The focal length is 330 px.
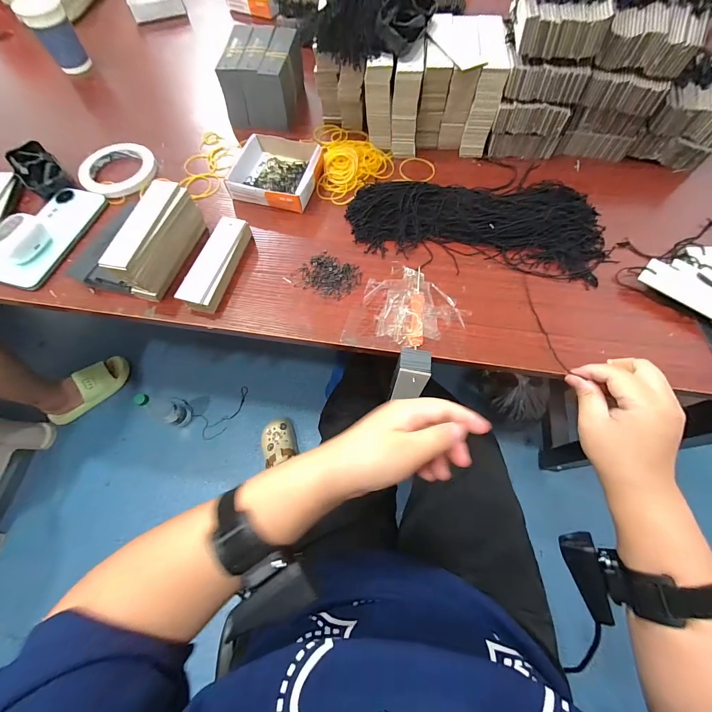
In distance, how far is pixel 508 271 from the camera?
396mm

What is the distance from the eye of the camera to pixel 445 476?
0.900 ft

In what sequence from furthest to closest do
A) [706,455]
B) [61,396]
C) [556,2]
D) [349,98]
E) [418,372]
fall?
[706,455] > [61,396] > [349,98] > [556,2] > [418,372]

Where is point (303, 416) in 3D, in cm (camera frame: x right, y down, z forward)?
(-19.0, 21.8, 117.7)

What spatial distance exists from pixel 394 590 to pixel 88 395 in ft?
3.737

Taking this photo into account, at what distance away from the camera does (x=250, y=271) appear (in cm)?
41.0

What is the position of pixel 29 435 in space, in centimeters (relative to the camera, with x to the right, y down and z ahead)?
(-98.7, 24.2, 99.3)

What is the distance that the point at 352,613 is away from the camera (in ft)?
1.073

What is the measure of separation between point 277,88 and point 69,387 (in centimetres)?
107.7

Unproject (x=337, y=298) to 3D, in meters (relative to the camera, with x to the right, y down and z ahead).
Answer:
(-0.021, -0.068, 0.389)

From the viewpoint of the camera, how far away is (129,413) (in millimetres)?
1105

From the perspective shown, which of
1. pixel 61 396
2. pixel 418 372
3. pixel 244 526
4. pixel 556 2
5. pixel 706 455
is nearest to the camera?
pixel 244 526

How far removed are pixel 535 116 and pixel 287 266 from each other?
37.9 cm

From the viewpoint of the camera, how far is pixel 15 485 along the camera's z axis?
1001 millimetres

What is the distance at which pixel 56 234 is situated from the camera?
43.5cm

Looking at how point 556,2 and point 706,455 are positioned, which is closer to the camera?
point 556,2

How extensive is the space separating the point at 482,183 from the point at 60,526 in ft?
5.048

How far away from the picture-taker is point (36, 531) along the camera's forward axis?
1.047 m

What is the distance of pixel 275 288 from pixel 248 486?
23.4 cm

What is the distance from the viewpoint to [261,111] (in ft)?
1.664

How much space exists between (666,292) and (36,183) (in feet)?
2.704

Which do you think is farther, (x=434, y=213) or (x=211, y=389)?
(x=211, y=389)
